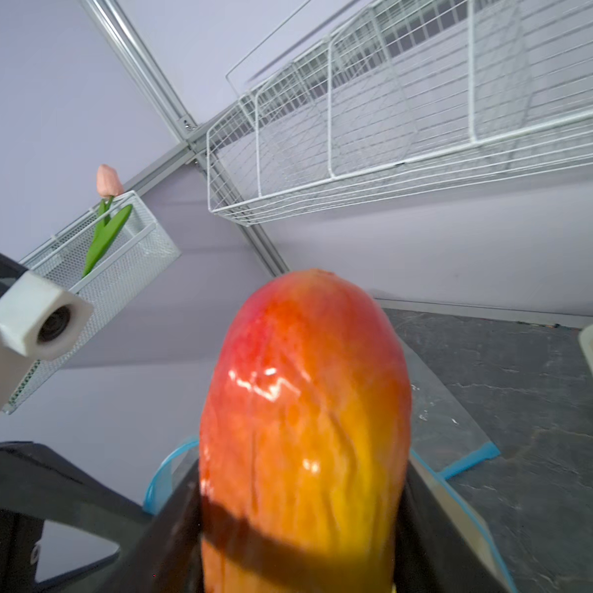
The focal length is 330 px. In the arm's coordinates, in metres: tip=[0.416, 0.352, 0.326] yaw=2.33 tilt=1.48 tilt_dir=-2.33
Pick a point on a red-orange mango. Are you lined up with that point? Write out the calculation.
Red-orange mango: pixel (308, 401)
Where the gripper would land if lowered vertically: (297, 479)
Gap right in the picture ≈ 0.022 m
Gap up in the picture ≈ -0.009 m, ignoring height (the point only appears above the landing spot because of the viewpoint)
Picture right, in the arm's axes = (cos(yaw), sin(yaw)) = (cos(2.33), sin(2.33)) = (-0.688, 0.725)
Picture up, in the arm's axes = (-sin(yaw), cos(yaw)) = (-0.725, -0.688)
Move = gap right × picture right + gap up × picture up = 0.022 × (-0.688, 0.725) + (-0.009) × (-0.725, -0.688) = (-0.009, 0.022) m
Target = tip + move = (0.416, 0.352) + (-0.009, 0.022) = (0.407, 0.374) m
Distance to move = √((-0.009)² + 0.022²) = 0.024 m
Lined up (within 0.02 m)? 0.024 ≥ 0.02, so no
